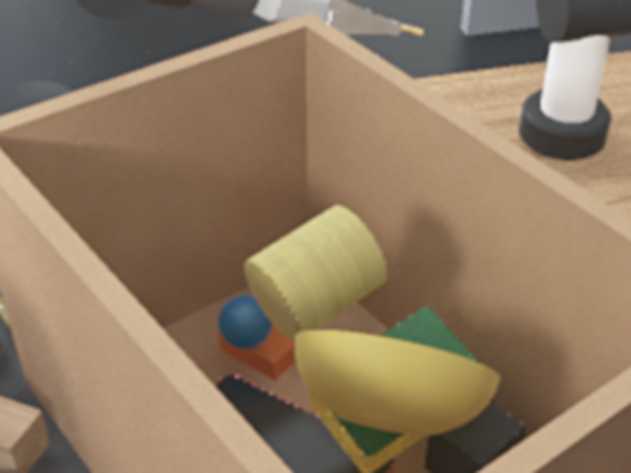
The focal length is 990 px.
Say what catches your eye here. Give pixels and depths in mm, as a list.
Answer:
- ball [243,323]: 707 mm
- cylinder [315,272]: 565 mm
- bowl [391,382]: 512 mm

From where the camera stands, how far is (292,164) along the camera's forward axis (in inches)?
30.26

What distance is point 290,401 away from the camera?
71.9 cm

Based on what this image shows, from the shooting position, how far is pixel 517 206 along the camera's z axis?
58.9 centimetres

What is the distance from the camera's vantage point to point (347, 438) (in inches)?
24.11

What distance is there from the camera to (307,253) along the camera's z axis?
0.569 m

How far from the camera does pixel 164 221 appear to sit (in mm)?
719

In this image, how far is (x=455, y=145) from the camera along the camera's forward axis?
615mm

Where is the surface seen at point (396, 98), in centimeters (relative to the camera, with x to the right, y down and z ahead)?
(5.3, -9.0, 64.8)

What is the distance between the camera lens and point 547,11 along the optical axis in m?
0.898
